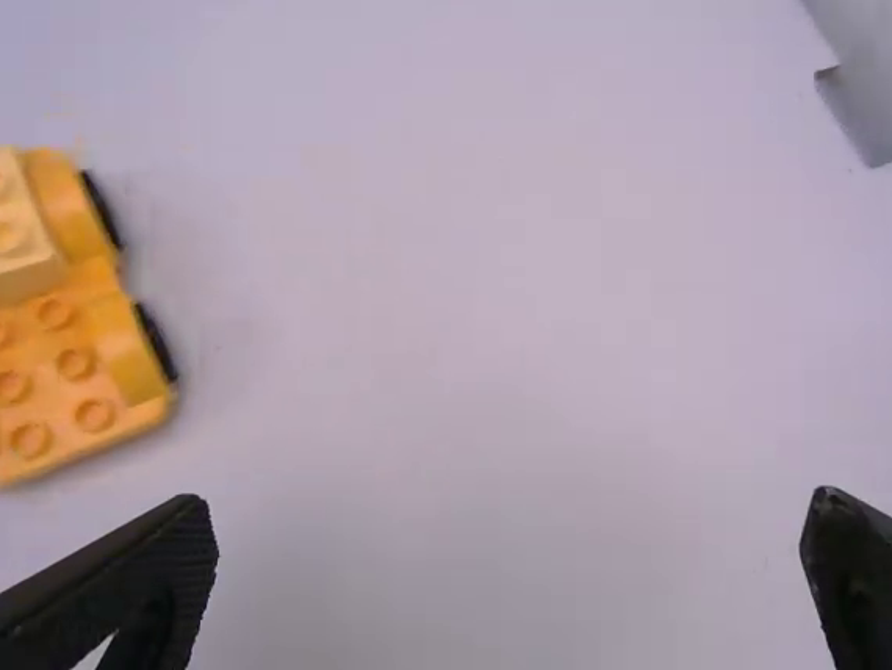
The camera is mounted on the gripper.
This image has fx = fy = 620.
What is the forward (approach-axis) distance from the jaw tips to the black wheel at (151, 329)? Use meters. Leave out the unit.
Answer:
0.093
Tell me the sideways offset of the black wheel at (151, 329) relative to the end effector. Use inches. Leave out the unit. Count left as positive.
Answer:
4.3
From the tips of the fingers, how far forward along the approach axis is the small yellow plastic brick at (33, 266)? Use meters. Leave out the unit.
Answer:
0.080
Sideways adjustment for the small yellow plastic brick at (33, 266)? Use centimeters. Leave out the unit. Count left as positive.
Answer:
12.7
